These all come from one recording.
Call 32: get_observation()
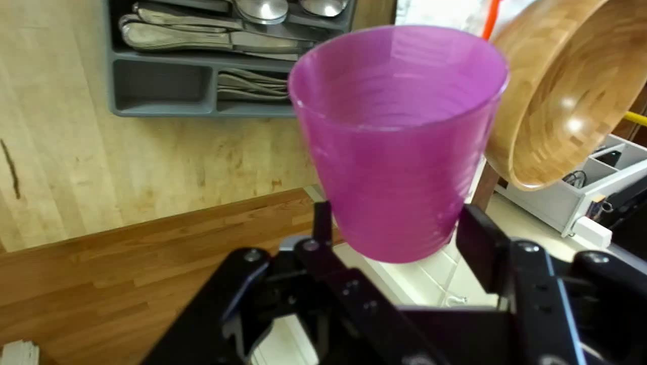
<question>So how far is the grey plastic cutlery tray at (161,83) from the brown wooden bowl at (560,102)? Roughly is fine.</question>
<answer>~56 centimeters</answer>
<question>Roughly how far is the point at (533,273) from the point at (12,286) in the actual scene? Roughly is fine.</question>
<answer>~222 centimeters</answer>
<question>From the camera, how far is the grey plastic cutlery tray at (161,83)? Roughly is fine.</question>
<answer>~48 centimeters</answer>
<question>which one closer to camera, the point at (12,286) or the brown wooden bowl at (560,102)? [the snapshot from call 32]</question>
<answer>the brown wooden bowl at (560,102)</answer>
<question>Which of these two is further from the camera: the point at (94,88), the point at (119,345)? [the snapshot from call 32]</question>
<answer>the point at (119,345)</answer>
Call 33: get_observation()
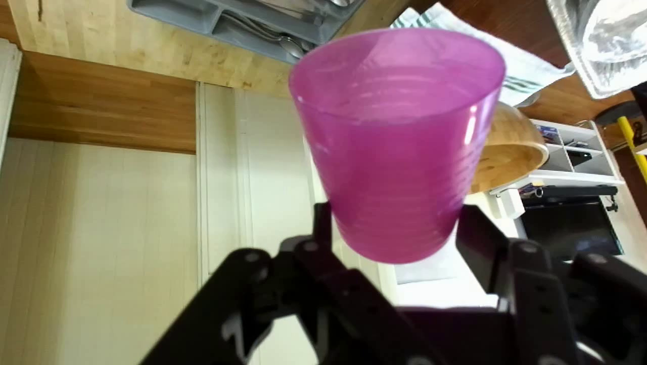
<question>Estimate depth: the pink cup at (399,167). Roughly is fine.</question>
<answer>~12 centimeters</answer>
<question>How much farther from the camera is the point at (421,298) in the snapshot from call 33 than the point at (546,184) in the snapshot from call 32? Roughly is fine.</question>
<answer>171 centimeters</answer>
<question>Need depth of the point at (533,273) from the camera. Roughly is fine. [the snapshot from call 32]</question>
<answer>~10 centimeters</answer>
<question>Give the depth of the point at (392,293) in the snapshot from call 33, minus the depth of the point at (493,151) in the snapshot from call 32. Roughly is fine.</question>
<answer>39 centimeters</answer>
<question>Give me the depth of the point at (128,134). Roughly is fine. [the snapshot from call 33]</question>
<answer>~265 centimeters</answer>
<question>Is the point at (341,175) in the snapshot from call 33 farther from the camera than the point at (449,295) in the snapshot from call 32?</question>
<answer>nope</answer>
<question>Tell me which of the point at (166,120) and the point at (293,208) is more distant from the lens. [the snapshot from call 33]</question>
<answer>the point at (166,120)</answer>
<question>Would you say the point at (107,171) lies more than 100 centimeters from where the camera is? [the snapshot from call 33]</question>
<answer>yep</answer>
